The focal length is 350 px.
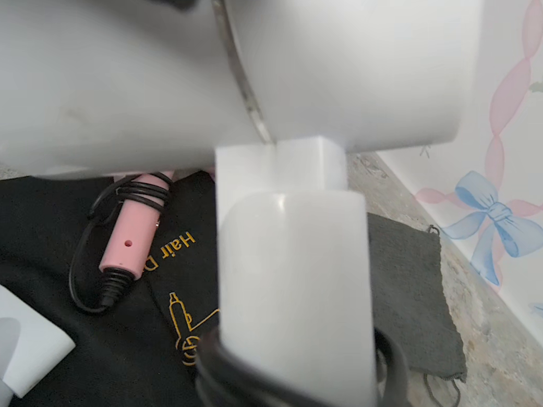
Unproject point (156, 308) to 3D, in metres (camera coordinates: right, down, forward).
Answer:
(-0.099, 0.088, 0.329)

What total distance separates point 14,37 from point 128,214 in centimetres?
27.8

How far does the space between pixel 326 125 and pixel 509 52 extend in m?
0.468

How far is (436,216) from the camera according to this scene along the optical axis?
1.772ft

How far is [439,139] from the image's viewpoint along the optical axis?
0.075 meters

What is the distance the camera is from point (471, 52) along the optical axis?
0.197 feet

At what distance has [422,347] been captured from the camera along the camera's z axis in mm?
388

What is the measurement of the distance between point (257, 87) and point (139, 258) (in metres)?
0.282

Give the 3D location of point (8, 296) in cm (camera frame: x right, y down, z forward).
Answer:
(-17.6, 6.1, 26.7)

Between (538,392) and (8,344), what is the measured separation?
609mm

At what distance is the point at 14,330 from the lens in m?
0.252

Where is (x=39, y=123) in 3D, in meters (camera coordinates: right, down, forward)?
(-0.045, -0.014, 0.078)

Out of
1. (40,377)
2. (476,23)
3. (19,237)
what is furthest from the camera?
(19,237)

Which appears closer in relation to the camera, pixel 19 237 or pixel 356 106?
pixel 356 106

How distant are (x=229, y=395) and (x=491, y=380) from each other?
0.507 m

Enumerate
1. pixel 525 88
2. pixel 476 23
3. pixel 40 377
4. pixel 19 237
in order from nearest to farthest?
1. pixel 476 23
2. pixel 40 377
3. pixel 19 237
4. pixel 525 88

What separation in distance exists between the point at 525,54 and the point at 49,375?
56.0cm

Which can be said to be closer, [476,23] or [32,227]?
[476,23]

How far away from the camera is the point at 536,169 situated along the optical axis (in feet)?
1.373

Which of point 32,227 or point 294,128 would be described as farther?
point 32,227

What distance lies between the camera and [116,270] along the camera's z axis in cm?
31.6

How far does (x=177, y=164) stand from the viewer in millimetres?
86

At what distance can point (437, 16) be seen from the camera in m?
0.058
